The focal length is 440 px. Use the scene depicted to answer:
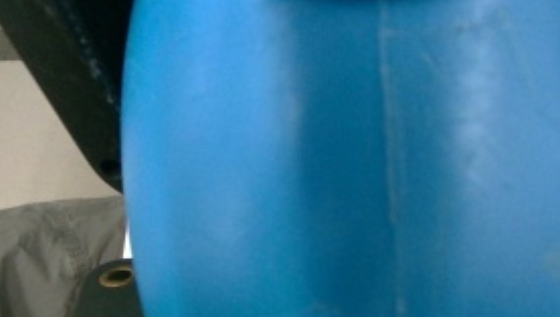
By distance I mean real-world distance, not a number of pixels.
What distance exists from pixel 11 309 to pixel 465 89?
45.7 cm

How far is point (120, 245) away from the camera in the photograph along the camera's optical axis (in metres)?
0.456

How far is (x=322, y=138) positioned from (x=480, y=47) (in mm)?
17

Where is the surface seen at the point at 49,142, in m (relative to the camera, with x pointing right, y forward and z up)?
(-0.579, 1.131, 0.040)

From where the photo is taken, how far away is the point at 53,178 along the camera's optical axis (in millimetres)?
1082

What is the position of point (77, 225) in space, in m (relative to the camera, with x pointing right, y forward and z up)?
(-0.209, 0.462, -0.070)

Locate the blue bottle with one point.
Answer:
(377,213)

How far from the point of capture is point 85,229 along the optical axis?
45.8cm

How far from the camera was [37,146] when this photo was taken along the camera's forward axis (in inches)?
44.51

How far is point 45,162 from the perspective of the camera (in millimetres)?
1105

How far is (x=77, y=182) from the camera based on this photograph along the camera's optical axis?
1066 mm

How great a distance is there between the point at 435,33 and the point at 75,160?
3.855ft

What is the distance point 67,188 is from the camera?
3.488 feet

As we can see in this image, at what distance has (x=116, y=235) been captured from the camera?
0.459m
